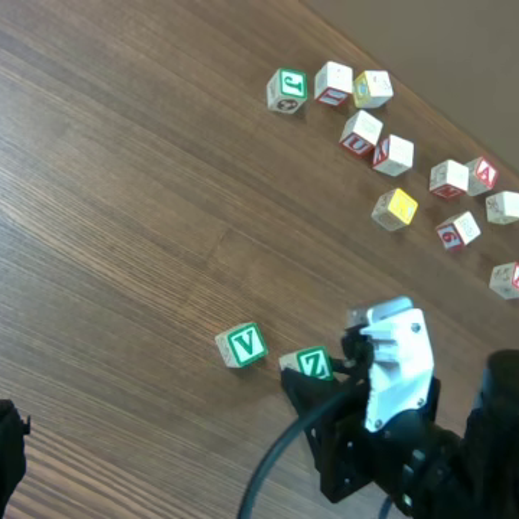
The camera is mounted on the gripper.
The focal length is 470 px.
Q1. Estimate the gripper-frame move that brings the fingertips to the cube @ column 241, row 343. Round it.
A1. 0.01 metres left, 0.16 metres down and 0.25 metres forward

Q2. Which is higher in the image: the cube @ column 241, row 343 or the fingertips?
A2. the cube @ column 241, row 343

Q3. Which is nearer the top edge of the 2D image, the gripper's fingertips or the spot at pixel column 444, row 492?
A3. the gripper's fingertips

